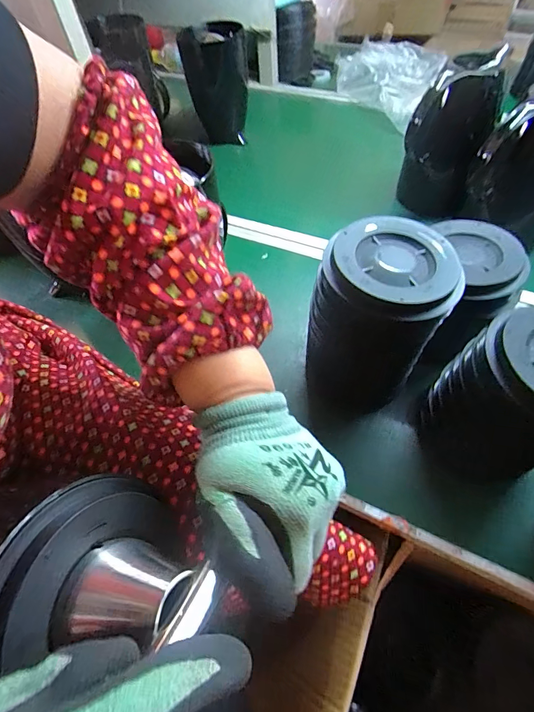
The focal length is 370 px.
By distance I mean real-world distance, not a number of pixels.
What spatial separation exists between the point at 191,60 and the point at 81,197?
72.3 cm

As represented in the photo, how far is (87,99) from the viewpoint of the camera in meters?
0.20

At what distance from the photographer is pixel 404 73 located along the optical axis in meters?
0.83

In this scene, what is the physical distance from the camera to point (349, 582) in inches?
11.93

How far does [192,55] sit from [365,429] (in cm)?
77.6

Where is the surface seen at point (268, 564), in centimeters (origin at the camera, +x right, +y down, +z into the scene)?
(0.1, 9.6, 16.9)

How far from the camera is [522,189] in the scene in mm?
500

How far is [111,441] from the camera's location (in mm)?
295

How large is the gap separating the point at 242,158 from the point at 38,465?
2.533 feet

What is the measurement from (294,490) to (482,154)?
1.646ft

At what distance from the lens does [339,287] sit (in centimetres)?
31.2

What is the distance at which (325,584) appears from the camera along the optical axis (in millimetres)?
300

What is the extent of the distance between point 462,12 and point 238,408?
2.00 metres

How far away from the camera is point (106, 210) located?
201 millimetres

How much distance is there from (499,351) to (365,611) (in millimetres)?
272

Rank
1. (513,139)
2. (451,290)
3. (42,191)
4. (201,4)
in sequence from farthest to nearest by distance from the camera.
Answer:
(201,4) → (513,139) → (451,290) → (42,191)

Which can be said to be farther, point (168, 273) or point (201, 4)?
point (201, 4)

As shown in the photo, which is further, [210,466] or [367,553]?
[367,553]

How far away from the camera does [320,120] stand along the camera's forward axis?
90.5 cm

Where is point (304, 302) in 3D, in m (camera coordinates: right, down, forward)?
(0.055, -0.078, 0.536)

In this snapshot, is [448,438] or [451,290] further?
[448,438]

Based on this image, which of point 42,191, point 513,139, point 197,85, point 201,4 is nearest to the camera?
point 42,191

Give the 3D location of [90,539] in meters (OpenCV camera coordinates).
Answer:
(-0.091, 0.095, 0.190)
